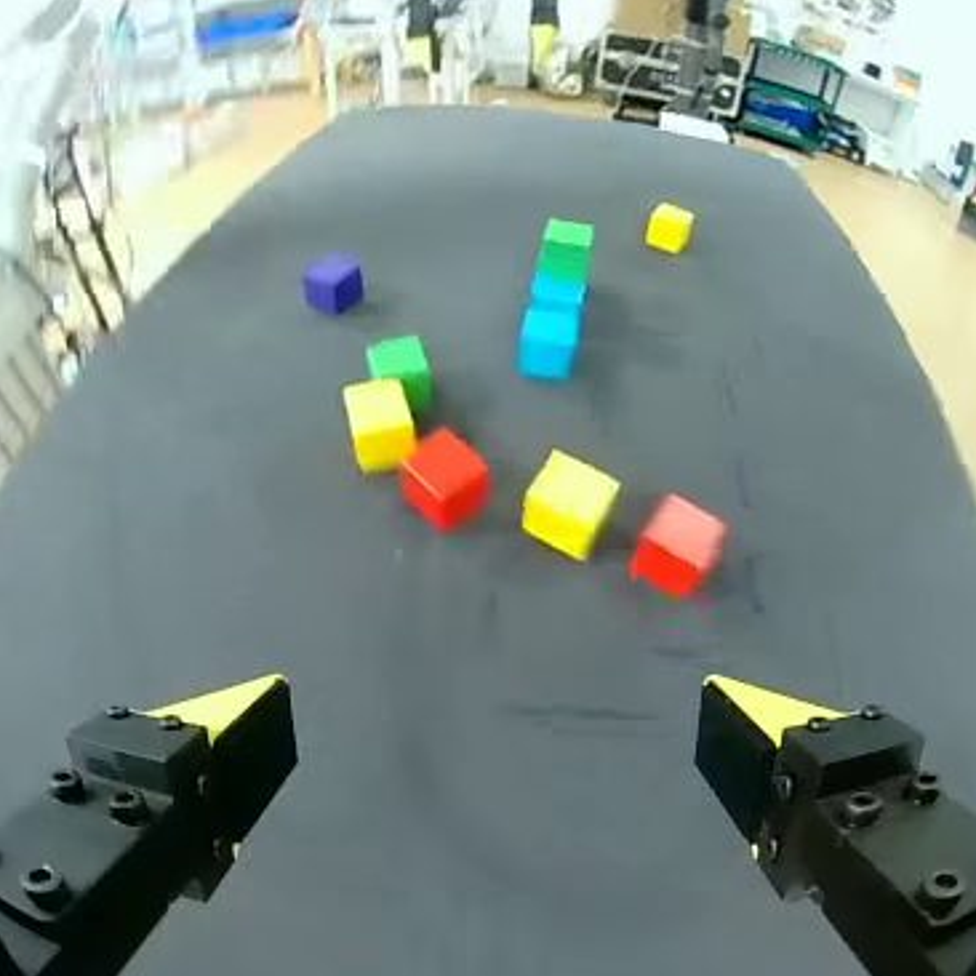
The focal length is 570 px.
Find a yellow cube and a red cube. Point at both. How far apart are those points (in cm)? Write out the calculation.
Yellow cube: at (572, 494), depth ≈ 25.2 cm
Red cube: at (678, 548), depth ≈ 23.9 cm
Offset in the image plane ≈ 5.2 cm
Depth offset = 25.2 − 23.9 = 1.3 cm
Straight-line distance = √(offset in the image plane² + depth offset²) = √(5.2² + 1.3²) = 5.4 cm
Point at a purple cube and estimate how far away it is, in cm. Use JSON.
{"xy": [334, 278], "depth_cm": 34.5}
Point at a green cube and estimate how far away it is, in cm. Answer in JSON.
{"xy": [396, 358], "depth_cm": 29.6}
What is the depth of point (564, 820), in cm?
19.6
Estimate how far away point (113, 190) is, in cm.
213.2
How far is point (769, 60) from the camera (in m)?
2.96
